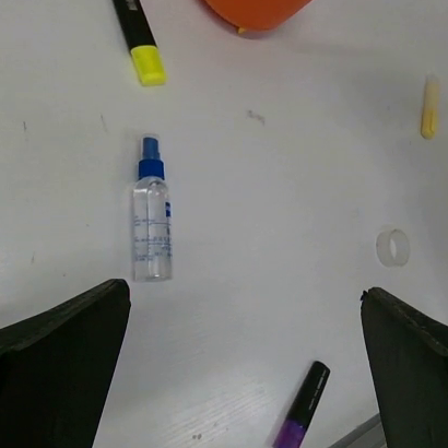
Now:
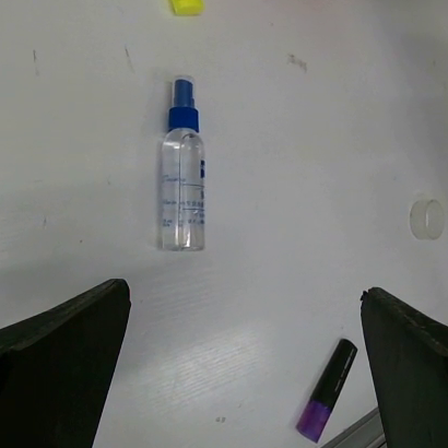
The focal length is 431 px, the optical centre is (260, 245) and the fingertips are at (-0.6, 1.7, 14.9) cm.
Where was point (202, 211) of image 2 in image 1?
[168, 245]
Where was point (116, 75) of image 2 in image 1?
[93, 137]
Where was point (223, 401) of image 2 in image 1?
[199, 419]
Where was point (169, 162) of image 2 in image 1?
[139, 205]
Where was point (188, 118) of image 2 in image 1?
[154, 168]
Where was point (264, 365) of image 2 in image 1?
[238, 385]
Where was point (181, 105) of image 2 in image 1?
[149, 158]
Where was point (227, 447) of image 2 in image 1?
out of view
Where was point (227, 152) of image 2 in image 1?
[194, 195]
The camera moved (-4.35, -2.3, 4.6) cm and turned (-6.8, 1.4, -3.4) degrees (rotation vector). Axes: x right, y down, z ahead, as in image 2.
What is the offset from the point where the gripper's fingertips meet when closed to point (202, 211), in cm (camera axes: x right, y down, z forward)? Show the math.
Match in image 1: (168, 245)
Lens distortion: small
With the camera's turn undone = (168, 245) rotated by (6.8, -1.4, 3.4) degrees = (158, 188)
Disparity in x = 158 - 202 = -44 px
Pixels from centre = 158 - 260 = -102 px
Depth = (focal length · move right - pixels from centre · move ahead) / disparity = (431 · (-4.35) - (-102) · 4.6) / (-44) = (-1874.85 - (-469.2)) / (-44) = -1405.65 / (-44) = 31.9 cm
Right of the camera = (x - centre x) · depth / focal length = (202 - 260) · 31.9 / 431 = -4.3 cm
Down from the camera = (y - centre y) · depth / focal length = (211 - 245) · 31.9 / 431 = -2.5 cm
Offset = (right, down, depth) - fingertips = (-4.3, -2.5, 31.9) - (-0.6, 1.7, 14.9) = (-3.7, -4.2, 17.0) cm
Between the fingers? no
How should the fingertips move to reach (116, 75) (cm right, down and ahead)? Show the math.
Match in image 1: (93, 137)
Lens distortion: small
With the camera's turn undone = (93, 137) rotated by (6.8, -1.4, 3.4) degrees = (82, 69)
Disparity in x = 82 - 116 = -34 px
Pixels from centre = 82 - 260 = -178 px
Depth = (focal length · move right - pixels from centre · move ahead) / disparity = (431 · (-4.35) - (-178) · 4.6) / (-34) = (-1874.85 - (-818.8)) / (-34) = -1056.05 / (-34) = 31.1 cm
Right of the camera = (x - centre x) · depth / focal length = (116 - 260) · 31.1 / 431 = -10.4 cm
Down from the camera = (y - centre y) · depth / focal length = (75 - 245) · 31.1 / 431 = -12.3 cm
Offset = (right, down, depth) - fingertips = (-10.4, -12.3, 31.1) - (-0.6, 1.7, 14.9) = (-9.8, -14.0, 16.2) cm
Between the fingers? no
